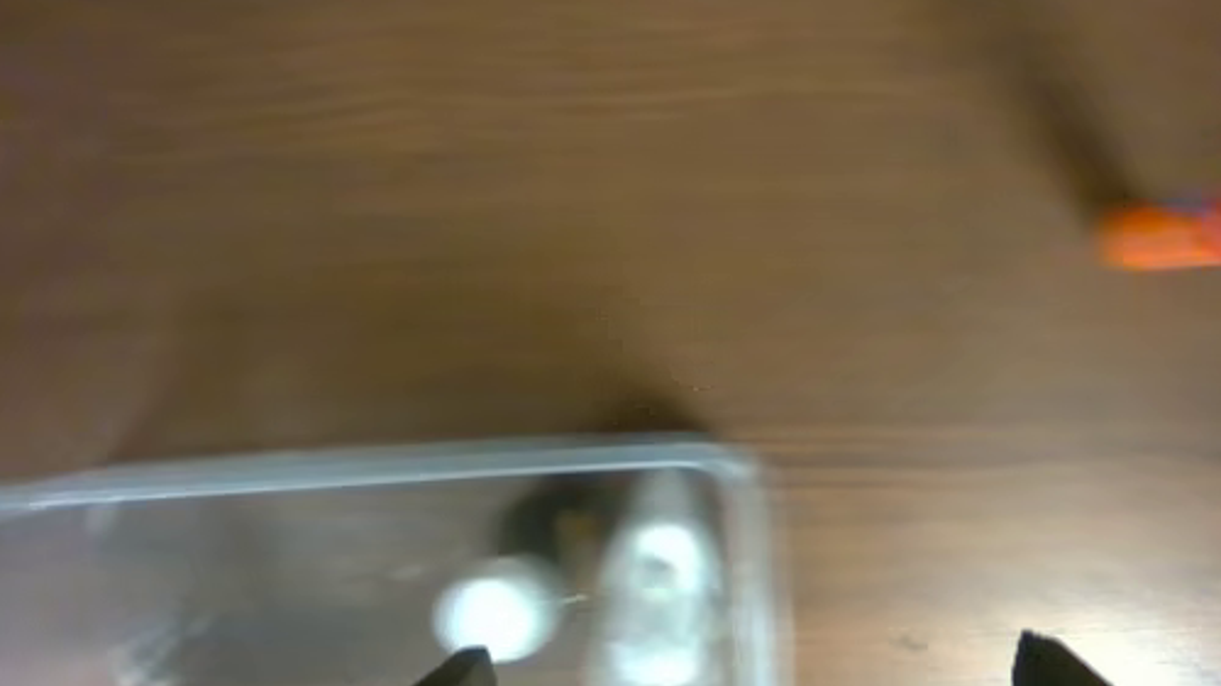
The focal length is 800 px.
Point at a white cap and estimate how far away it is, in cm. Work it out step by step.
Position in the image: (496, 609)
Edges: (496, 560), (496, 660)
Span in pixels = 660 - 560 = 100 px
Real span ≈ 3.2 cm
Depth = focal length × real span / span in pixels = 800 × 3.2 / 100 = 25.6 cm
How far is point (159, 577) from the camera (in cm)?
36.5
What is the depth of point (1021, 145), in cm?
34.6
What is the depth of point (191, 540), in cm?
36.3
